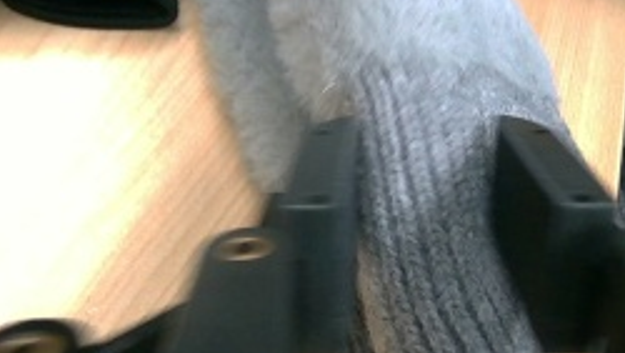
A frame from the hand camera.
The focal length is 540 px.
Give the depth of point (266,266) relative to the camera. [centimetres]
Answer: 7.3 centimetres from the camera.
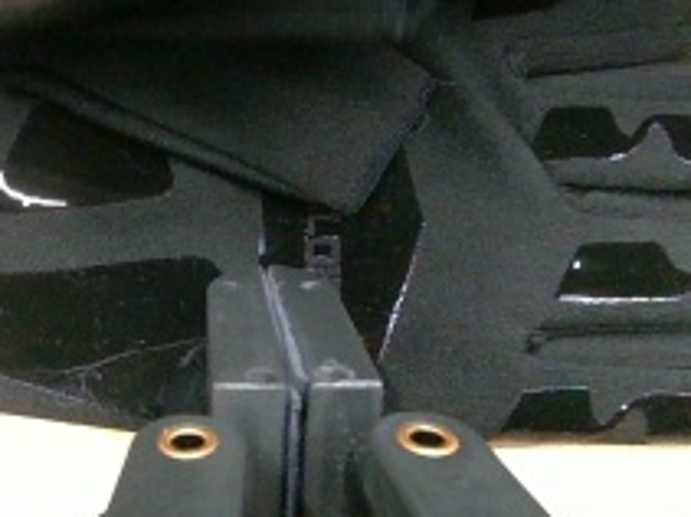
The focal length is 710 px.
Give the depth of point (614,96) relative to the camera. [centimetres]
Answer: 15.1 centimetres from the camera.
